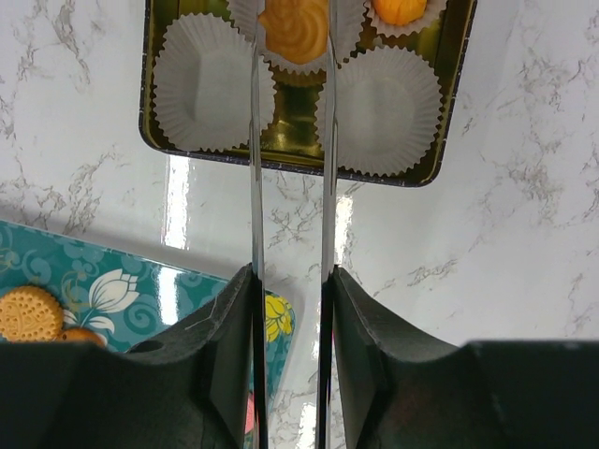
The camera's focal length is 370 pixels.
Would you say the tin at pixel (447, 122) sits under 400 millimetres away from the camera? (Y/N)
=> Y.
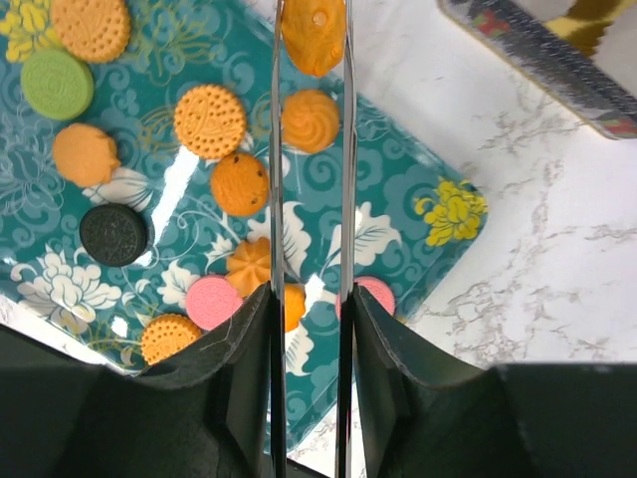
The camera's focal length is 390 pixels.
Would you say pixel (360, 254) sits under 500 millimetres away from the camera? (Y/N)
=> Y.
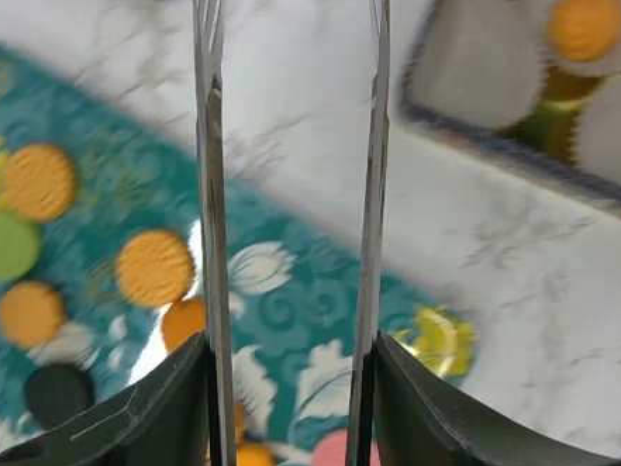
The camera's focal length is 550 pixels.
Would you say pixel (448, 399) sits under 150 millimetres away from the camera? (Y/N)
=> Y.
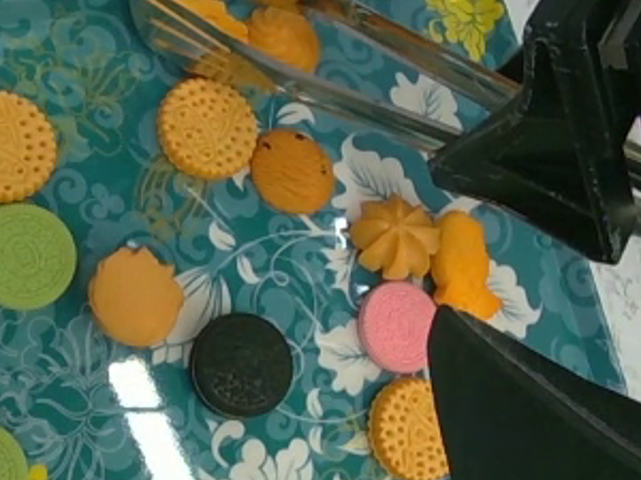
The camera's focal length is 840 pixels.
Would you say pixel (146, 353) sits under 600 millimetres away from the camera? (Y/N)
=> Y.
